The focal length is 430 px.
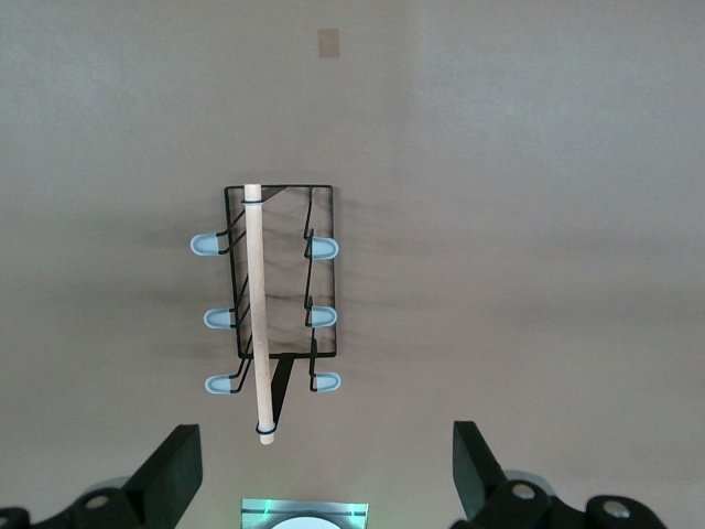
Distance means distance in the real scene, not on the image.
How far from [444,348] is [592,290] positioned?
21.3 centimetres

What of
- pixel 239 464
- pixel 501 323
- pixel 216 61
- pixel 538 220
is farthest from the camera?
pixel 239 464

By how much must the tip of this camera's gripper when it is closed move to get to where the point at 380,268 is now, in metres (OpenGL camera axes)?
(0.042, 0.063, -0.392)

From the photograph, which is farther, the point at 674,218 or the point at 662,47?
the point at 674,218

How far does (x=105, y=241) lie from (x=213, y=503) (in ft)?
1.39

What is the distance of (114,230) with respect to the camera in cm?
53.3

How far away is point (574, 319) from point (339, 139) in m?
0.40

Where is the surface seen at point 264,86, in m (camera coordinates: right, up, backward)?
(-0.105, 0.211, -0.492)

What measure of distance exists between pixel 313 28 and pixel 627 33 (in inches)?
14.20

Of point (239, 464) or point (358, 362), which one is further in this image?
point (239, 464)

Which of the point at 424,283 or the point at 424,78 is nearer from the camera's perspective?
the point at 424,78

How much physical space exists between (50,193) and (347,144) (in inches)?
14.54

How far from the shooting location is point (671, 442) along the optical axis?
64.3 centimetres

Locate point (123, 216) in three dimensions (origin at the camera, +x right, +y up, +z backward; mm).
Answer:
(-289, 66, -529)

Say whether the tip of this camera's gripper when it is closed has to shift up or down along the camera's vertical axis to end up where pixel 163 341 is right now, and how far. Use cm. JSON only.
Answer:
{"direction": "down", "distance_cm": 3.5}

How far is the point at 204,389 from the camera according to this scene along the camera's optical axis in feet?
1.96

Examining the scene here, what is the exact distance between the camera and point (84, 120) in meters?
0.50

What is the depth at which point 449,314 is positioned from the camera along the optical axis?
22.71 inches

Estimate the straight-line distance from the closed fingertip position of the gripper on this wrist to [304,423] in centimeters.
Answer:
48.5

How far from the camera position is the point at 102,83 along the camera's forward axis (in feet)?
1.60

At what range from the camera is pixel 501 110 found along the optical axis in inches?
19.97

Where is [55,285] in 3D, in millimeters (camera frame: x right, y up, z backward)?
(-391, -22, -551)

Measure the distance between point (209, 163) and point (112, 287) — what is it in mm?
210

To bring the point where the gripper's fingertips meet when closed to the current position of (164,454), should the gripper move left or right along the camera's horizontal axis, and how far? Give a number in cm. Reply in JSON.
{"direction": "left", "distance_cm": 4.7}

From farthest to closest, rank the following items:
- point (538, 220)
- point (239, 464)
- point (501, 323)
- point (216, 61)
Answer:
1. point (239, 464)
2. point (501, 323)
3. point (538, 220)
4. point (216, 61)

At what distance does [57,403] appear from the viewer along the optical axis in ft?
1.96

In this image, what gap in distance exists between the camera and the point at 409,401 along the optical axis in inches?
24.08
